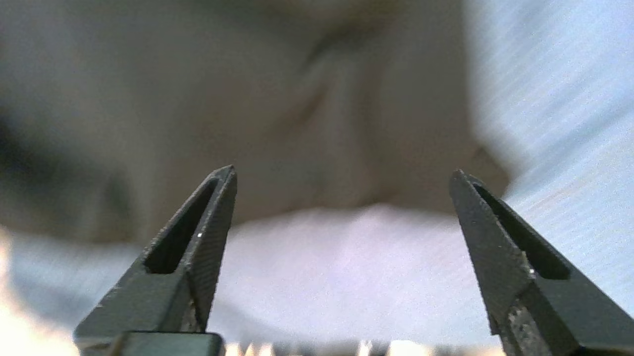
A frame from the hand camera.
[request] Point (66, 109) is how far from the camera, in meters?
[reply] Point (66, 109) sits 0.226 meters from the camera.
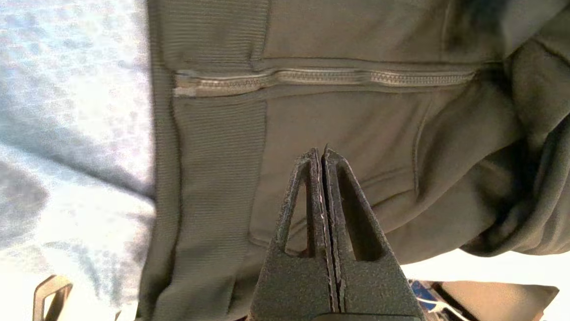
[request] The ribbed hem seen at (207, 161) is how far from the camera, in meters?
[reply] The ribbed hem seen at (207, 161) sits 0.214 meters from the camera.
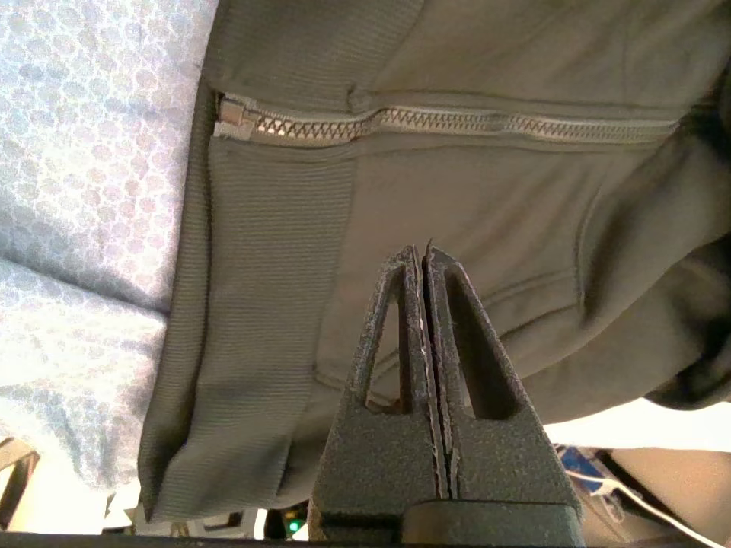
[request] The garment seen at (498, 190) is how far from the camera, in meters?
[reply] The garment seen at (498, 190) sits 0.247 meters from the camera.
